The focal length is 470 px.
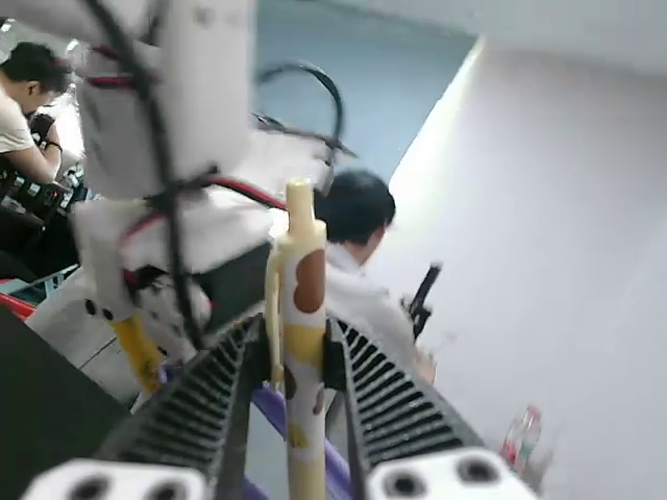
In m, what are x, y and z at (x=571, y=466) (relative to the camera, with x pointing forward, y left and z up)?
(1.641, -0.845, -0.770)

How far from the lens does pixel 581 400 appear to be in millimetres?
1707

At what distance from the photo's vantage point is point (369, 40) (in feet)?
8.968

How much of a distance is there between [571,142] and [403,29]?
1154mm

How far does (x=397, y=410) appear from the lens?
0.092 metres

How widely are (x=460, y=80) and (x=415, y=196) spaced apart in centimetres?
65.3

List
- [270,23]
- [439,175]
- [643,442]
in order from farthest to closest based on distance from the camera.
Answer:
[270,23] → [439,175] → [643,442]

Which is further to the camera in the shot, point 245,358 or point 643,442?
point 643,442

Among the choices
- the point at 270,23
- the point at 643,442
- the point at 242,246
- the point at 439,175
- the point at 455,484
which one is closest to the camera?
the point at 455,484

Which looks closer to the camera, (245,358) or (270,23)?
(245,358)

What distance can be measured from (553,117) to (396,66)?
87.1cm

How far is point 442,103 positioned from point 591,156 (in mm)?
729

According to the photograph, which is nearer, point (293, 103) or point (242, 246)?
point (242, 246)

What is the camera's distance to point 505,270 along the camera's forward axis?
1.981 m

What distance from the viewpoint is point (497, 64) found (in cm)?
235.2

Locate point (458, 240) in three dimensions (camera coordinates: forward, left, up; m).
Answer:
(2.104, -0.580, 0.017)

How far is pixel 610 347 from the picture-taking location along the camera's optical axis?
5.682ft

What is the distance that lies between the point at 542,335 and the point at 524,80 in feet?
3.995

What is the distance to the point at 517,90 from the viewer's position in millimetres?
2257

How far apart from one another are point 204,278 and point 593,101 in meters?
2.379

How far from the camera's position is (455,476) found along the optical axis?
74 mm

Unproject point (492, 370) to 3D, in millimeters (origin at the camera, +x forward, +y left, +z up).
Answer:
(1862, -647, -496)

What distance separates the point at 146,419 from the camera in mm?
88
